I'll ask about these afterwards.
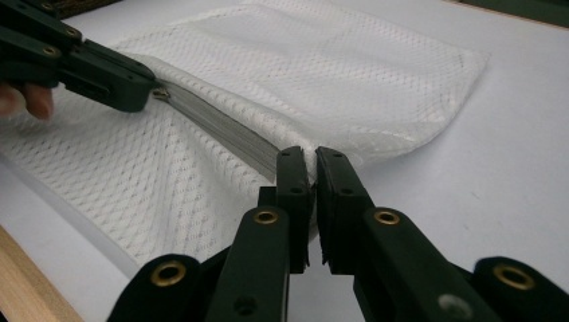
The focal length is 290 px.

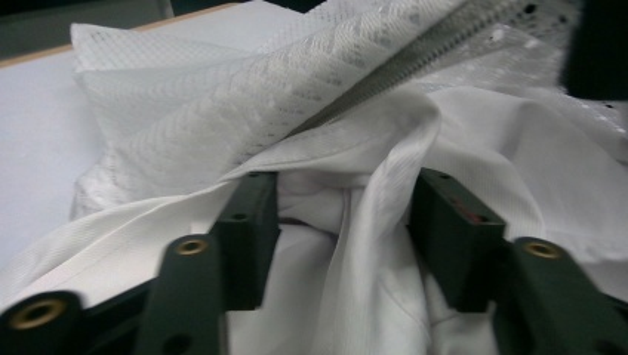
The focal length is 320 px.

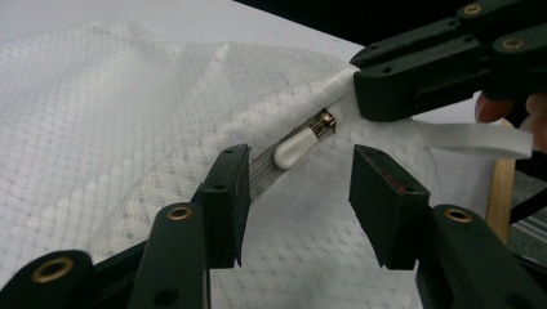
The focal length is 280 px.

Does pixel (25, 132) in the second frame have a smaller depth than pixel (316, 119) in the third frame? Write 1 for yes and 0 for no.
0

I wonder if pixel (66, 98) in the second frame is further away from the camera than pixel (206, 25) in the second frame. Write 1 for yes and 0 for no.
0

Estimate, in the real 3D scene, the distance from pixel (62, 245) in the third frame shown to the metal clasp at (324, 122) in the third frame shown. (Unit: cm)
13.0

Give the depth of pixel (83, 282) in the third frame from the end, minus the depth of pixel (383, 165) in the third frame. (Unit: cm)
6.0

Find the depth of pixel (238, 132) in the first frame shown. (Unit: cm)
15.7

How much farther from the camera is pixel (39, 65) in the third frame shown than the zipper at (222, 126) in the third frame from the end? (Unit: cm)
5.7

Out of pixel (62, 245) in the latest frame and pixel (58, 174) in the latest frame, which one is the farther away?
pixel (58, 174) in the latest frame

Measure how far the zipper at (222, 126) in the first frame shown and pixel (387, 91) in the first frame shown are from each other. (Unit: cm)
15.4

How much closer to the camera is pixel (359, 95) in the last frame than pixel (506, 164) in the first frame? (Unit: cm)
8.5

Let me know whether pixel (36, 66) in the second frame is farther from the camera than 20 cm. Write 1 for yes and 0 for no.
1

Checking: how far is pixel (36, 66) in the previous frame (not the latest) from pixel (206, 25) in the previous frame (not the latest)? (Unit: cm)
18.2

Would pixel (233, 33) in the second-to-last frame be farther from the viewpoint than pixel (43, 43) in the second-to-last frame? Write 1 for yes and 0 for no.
0

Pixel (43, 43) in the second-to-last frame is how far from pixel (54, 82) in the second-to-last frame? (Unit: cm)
131.0

